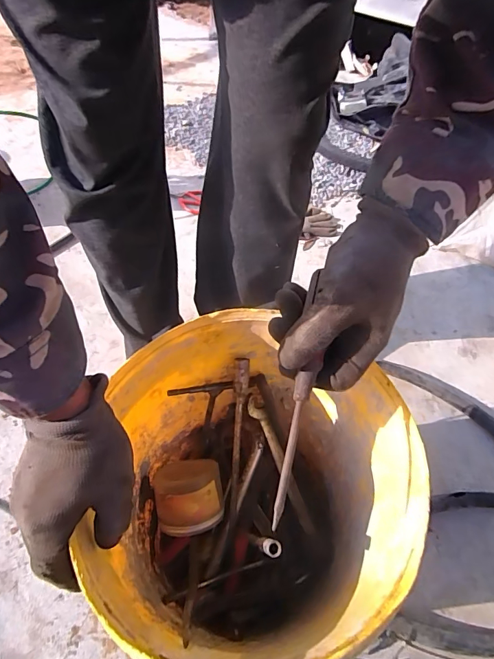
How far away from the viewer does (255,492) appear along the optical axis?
21.18 inches

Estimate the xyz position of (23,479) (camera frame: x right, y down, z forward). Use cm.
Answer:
(-16.6, 11.1, 29.6)

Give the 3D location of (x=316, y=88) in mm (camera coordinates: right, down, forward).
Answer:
(73, -254, 420)

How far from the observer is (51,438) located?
11.49 inches

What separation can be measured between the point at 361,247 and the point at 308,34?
0.833 ft

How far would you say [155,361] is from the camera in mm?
422

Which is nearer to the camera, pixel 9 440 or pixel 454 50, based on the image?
pixel 454 50

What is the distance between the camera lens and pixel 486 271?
3.317 feet

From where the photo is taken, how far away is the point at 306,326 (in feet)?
0.915

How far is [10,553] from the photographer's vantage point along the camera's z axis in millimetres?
600

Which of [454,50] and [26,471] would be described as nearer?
[454,50]

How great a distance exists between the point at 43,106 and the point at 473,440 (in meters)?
0.878

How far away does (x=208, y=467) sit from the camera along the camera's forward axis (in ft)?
1.615

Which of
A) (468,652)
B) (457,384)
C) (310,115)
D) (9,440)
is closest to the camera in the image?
(310,115)

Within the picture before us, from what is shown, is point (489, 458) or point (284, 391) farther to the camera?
point (489, 458)

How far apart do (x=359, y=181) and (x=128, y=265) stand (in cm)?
91.9

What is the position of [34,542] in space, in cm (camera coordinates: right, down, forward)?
(-15.0, 15.1, 28.1)

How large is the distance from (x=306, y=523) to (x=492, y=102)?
1.745ft

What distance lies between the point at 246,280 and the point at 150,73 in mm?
308

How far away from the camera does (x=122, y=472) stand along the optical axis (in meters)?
0.303

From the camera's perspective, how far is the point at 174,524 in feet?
1.532

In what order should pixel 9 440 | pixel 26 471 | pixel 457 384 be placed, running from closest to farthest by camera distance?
pixel 26 471, pixel 9 440, pixel 457 384

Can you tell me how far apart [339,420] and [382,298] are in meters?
0.257
